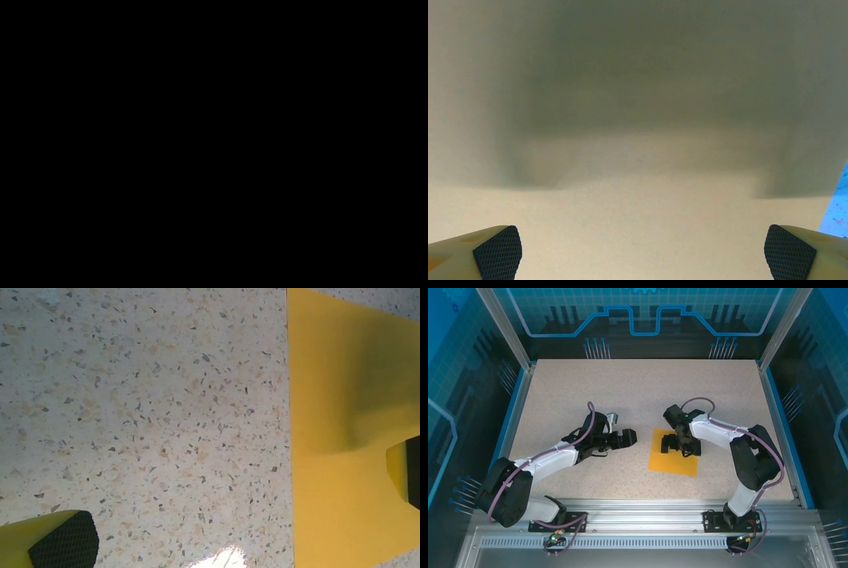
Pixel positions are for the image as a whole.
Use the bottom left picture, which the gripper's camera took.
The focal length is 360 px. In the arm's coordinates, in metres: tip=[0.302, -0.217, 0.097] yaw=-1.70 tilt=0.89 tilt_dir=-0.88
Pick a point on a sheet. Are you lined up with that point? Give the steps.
Sheet: pixel (345, 481)
Where the gripper would land if it went straight down: (142, 493)
Error right in the image ≈ 0.140 m
Error up in the image ≈ -0.003 m
Image right, in the arm's axes = (cos(yaw), sin(yaw)) = (cos(-1.70), sin(-1.70)) = (-0.129, -0.992)
Image up, in the arm's axes = (-sin(yaw), cos(yaw)) = (0.992, -0.129)
Move = error right × image right + error up × image up = 0.140 × (-0.129, -0.992) + (-0.003) × (0.992, -0.129) = (-0.021, -0.138) m
Target = tip + move = (0.302, -0.217) + (-0.021, -0.138) = (0.281, -0.355) m
Distance to move = √((-0.021)² + (-0.138)²) = 0.140 m
Lined up (within 0.02 m)? 0.140 ≥ 0.02, so no
